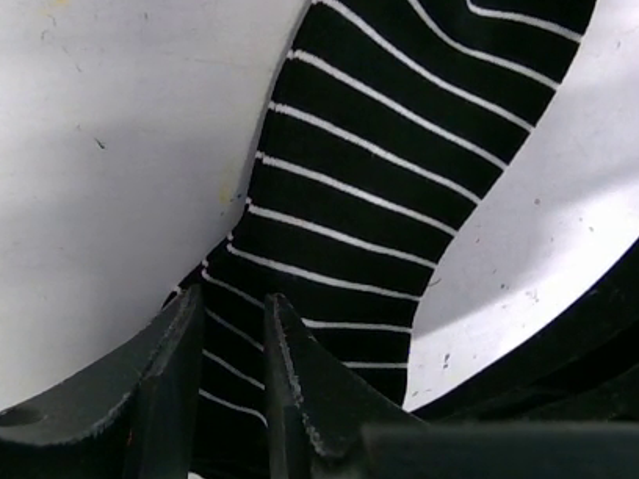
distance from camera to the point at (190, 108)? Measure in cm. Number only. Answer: 13.2
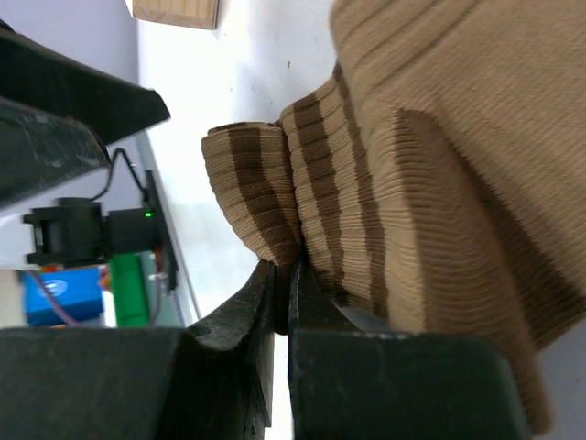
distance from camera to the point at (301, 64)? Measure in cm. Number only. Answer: 14.3
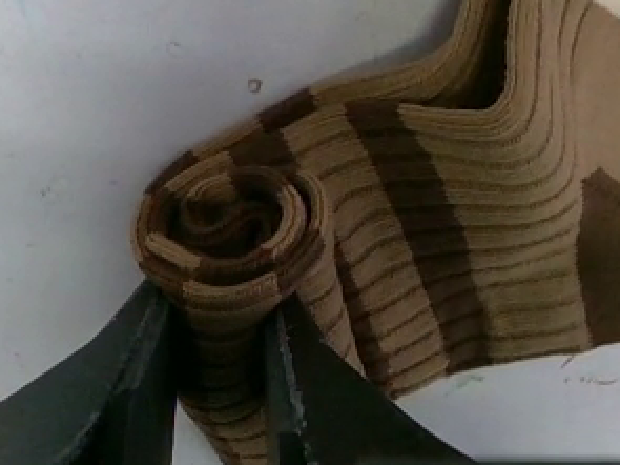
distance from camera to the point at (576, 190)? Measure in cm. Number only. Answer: 16.6
